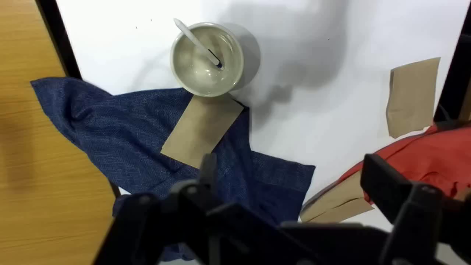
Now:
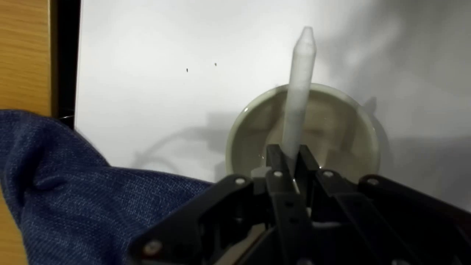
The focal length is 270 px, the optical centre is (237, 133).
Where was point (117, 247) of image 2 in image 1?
[134, 136]
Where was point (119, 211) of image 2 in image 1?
[128, 117]
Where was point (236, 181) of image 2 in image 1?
on the gripper
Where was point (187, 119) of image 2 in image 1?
[146, 55]
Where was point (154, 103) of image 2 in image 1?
[124, 51]
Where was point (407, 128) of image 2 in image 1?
[263, 27]
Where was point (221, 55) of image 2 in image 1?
[152, 13]
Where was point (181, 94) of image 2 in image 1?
[137, 42]
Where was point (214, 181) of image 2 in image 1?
[173, 86]
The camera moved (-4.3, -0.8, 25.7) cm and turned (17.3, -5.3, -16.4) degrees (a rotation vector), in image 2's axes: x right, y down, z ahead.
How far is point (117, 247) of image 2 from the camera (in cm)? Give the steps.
Same point in image 1: (134, 136)
Lens distortion: small
Without the rotation = (134, 136) rotated by (-17.3, 5.3, 16.4) degrees = (150, 191)
Parallax in y = 191 − 247 = -56 px
Pixels from centre = 191 − 133 = 58 px
Depth = (focal length × move down − pixels from centre × move ahead) ÷ parallax = (270 × (-0.8) − 58 × 25.7) ÷ (-56) = (-216 − 1490.6) ÷ (-56) = -1706.6 ÷ (-56) = 30.5 cm
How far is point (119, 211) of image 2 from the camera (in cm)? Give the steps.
Same point in image 1: (128, 117)
Lens distortion: small
Without the rotation = (128, 117) rotated by (-17.3, 5.3, 16.4) degrees = (152, 171)
Parallax in y = 171 − 211 = -40 px
Pixels from centre = 171 − 133 = 38 px
Depth = (focal length × move down − pixels from centre × move ahead) ÷ parallax = (270 × (-0.8) − 38 × 25.7) ÷ (-40) = (-216 − 976.6) ÷ (-40) = -1192.6 ÷ (-40) = 29.8 cm
